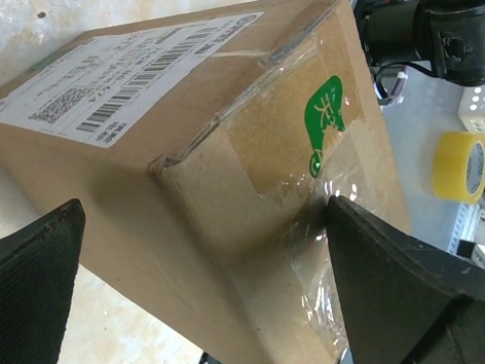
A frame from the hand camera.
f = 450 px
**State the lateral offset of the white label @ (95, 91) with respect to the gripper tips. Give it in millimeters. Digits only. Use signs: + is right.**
-43

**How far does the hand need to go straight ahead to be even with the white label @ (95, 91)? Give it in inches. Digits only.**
1.8

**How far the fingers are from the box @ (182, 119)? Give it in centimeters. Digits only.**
4.2

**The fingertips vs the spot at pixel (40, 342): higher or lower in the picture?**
higher

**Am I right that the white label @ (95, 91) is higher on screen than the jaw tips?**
yes

